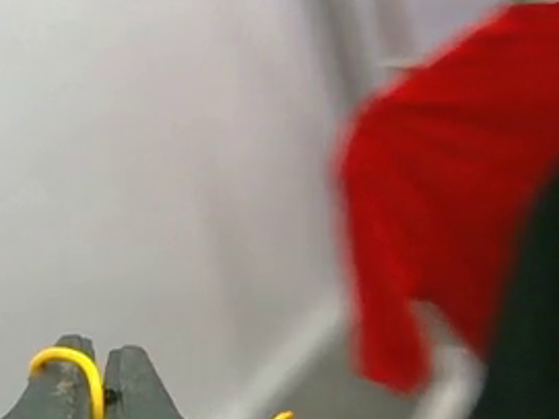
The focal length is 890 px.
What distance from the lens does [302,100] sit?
3.409ft

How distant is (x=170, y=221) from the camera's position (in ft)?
2.974

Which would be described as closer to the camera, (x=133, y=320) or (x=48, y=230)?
(x=48, y=230)

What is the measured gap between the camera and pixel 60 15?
77.5cm

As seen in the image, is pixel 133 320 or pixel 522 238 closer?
pixel 522 238

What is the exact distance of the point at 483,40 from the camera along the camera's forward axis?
2.275ft

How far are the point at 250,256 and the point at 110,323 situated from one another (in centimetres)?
20.5

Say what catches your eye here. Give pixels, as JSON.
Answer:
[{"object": "yellow cable", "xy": [71, 356]}]

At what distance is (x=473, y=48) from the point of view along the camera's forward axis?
698 mm

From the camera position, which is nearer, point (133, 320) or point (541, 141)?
point (541, 141)

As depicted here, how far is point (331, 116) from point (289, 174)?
9.4 cm

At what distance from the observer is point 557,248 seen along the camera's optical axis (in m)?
0.647

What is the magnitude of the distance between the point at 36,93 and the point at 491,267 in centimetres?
42.9

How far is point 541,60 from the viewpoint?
706 millimetres

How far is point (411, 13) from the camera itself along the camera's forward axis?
3.211 feet

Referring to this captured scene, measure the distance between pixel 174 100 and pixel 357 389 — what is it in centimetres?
38.6

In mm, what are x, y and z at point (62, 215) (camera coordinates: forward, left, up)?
(802, 200, -5)

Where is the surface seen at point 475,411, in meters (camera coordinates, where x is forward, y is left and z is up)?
(0.682, -0.139, -0.148)
